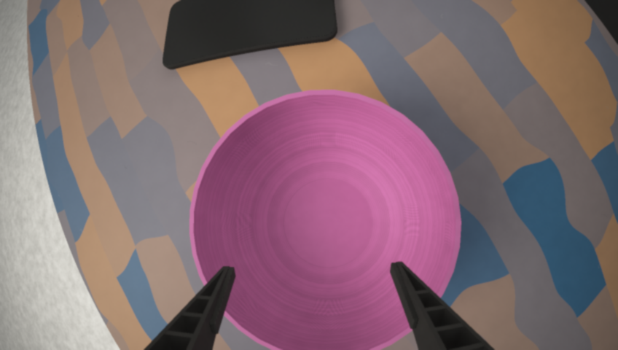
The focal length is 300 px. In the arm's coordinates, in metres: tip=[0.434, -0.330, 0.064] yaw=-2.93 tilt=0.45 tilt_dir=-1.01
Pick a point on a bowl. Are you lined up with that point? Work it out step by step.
Bowl: pixel (323, 220)
Spot straight below the gripper: (331, 243)
Gap right in the picture ≈ -0.004 m
Gap up in the picture ≈ 0.017 m
Picture right, in the arm's axes = (cos(yaw), sin(yaw)) = (cos(-2.93), sin(-2.93)) = (-0.978, -0.210)
Picture up, in the arm's axes = (-sin(yaw), cos(yaw)) = (0.210, -0.978)
Move = gap right · picture right + gap up · picture up = -0.004 · (-0.978, -0.210) + 0.017 · (0.210, -0.978) = (0.007, -0.016) m
Goal = tip + move = (0.434, -0.330) + (0.007, -0.016) = (0.441, -0.346) m
Distance to move = √(0.007² + (-0.016)²) = 0.017 m
Lined up (within 0.02 m)? 0.017 < 0.02, so yes
